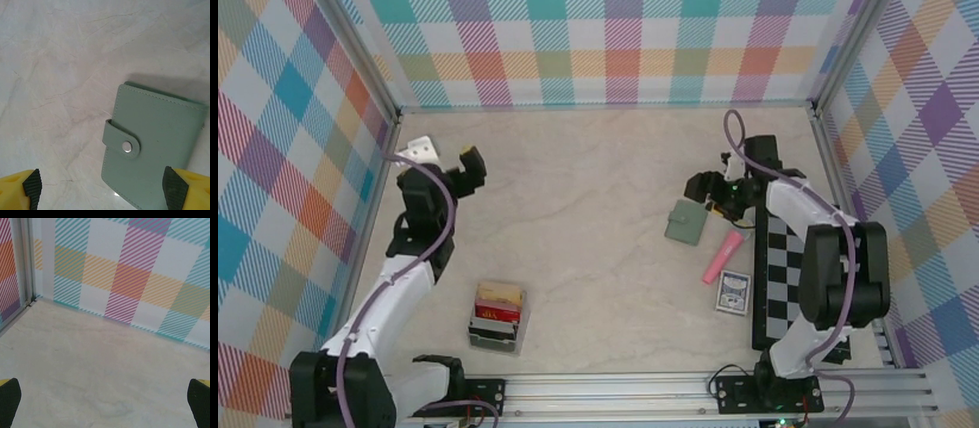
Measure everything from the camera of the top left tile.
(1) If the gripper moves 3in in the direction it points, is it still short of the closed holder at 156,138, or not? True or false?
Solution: False
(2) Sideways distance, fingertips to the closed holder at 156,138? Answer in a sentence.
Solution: The left/right gap between the gripper fingers and the closed holder at 156,138 measures 4.5cm right.
